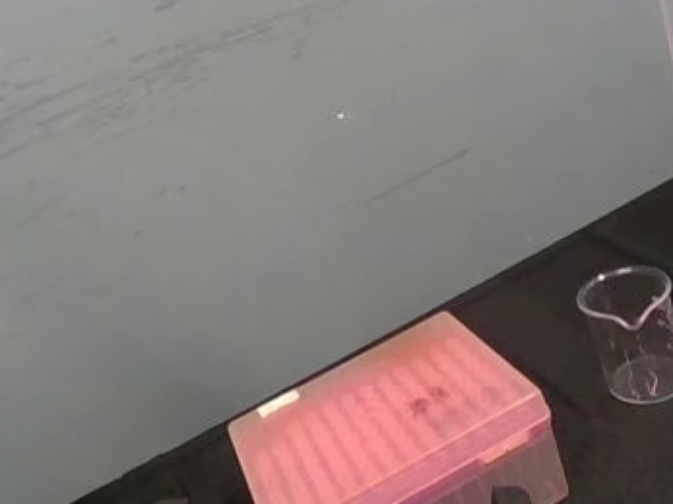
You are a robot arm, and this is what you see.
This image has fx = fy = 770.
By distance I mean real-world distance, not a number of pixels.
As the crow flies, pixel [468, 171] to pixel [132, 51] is 319 mm.
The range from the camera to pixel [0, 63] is 560 mm.
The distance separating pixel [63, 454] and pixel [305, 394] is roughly 408 mm.
